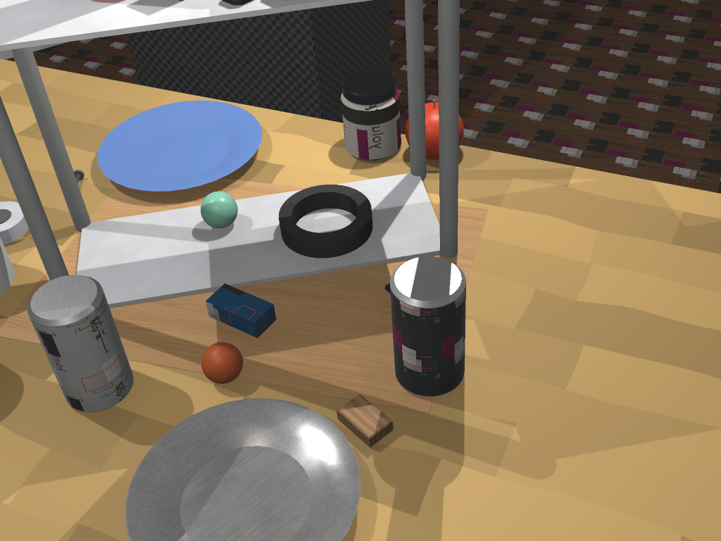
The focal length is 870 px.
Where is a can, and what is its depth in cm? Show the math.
Pixel: (81, 342)
Edges: (56, 278), (105, 408)
Size in the image = sqrt((105 - 56)^2 + (408 - 278)^2) = 139 px
Physical size ≈ 13.1 cm
Depth = focal length * physical size / size in the image = 870 * 13.1 / 139 = 82.0 cm
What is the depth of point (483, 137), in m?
2.801
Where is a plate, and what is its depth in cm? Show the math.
Pixel: (179, 146)
Edges: (98, 163), (261, 128)
Size in the image = sqrt((261 - 98)^2 + (163 - 128)^2) = 167 px
Physical size ≈ 21.5 cm
Depth = focal length * physical size / size in the image = 870 * 21.5 / 167 = 112.0 cm
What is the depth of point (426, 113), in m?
1.063
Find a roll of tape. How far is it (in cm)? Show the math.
Pixel: (330, 239)
Edges: (279, 225), (372, 217)
Size in the image = sqrt((372 - 279)^2 + (225 - 217)^2) = 93 px
Physical size ≈ 10.4 cm
Depth = focal length * physical size / size in the image = 870 * 10.4 / 93 = 97.3 cm
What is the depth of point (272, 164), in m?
1.119
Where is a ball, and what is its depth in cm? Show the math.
Pixel: (222, 363)
Edges: (201, 363), (242, 363)
Size in the image = 242 - 201 = 41 px
Physical size ≈ 3.8 cm
Depth = focal length * physical size / size in the image = 870 * 3.8 / 41 = 80.6 cm
